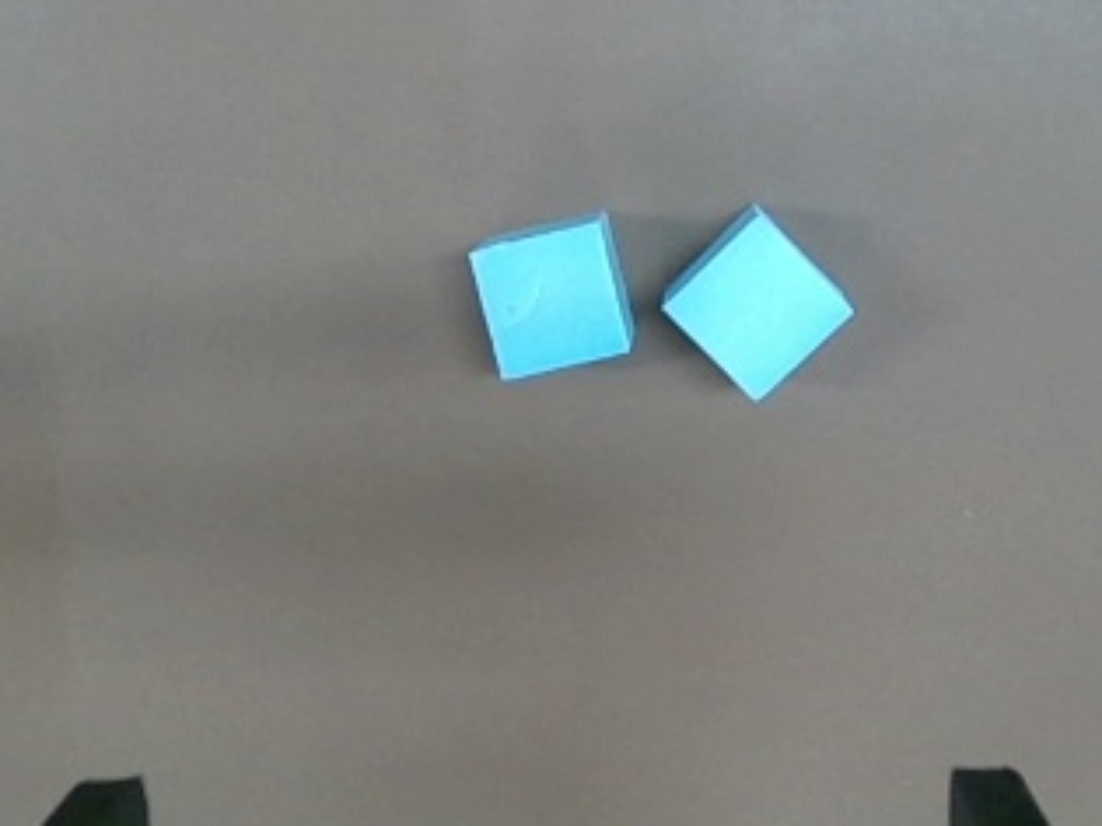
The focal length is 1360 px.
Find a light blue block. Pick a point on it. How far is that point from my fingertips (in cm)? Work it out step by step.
Where the fingertips would meet: at (552, 796), depth: about 16.4 cm
Light blue block: at (753, 299), depth: about 60.1 cm
Forward = object depth - fingertip depth = 60.1 - 16.4 = 43.7 cm
Right of the fingertips: about 6.0 cm
Down from the fingertips: about -6.1 cm
Distance = sqrt(forward^2 + right^2 + down^2) = sqrt(43.7^2 + 6.0^2 + (-6.1)^2) = 44.5 cm
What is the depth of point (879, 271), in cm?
64.8
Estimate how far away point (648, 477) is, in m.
0.671
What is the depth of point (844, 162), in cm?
64.0
